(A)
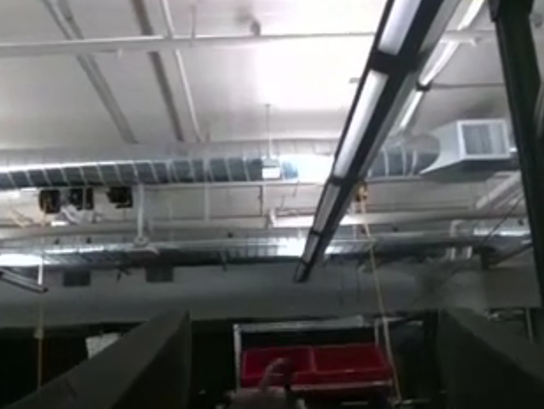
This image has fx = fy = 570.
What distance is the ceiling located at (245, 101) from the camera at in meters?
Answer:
3.80
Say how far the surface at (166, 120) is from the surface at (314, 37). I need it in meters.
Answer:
1.34
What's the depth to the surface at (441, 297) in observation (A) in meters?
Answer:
5.39
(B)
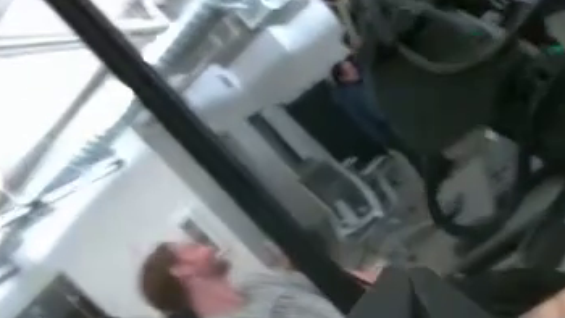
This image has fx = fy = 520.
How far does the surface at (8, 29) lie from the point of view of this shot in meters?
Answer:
3.47
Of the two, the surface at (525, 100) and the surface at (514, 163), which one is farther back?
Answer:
surface at (514, 163)
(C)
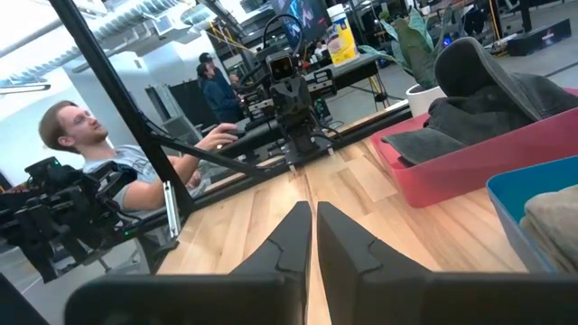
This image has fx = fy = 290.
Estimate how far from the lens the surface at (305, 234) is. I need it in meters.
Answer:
0.08
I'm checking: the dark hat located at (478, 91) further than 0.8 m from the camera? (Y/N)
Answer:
N
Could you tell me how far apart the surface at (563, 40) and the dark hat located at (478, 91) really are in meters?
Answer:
4.36
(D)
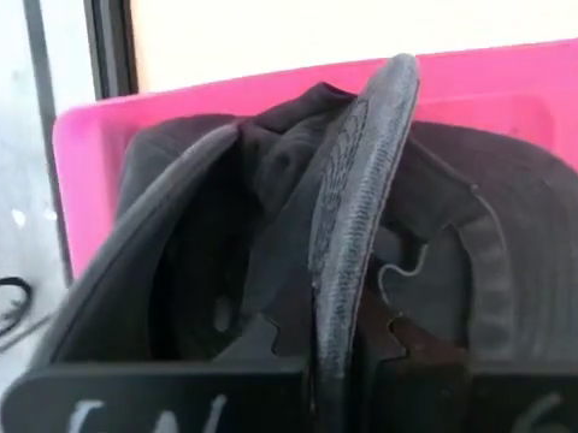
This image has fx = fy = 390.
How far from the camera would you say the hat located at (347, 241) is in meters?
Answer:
0.08
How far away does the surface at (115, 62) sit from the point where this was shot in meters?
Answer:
0.24
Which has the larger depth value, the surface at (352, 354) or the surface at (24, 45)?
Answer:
surface at (24, 45)
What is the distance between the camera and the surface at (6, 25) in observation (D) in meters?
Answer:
1.36
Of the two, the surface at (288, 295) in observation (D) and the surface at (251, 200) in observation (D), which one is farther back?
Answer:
surface at (251, 200) in observation (D)
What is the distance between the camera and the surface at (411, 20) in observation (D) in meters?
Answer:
0.20
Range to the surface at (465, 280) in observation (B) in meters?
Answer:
1.00
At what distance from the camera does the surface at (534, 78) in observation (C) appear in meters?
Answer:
0.38
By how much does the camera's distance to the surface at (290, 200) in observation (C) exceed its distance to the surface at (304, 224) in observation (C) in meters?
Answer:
0.52
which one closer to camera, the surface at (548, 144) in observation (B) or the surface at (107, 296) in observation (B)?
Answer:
surface at (548, 144) in observation (B)
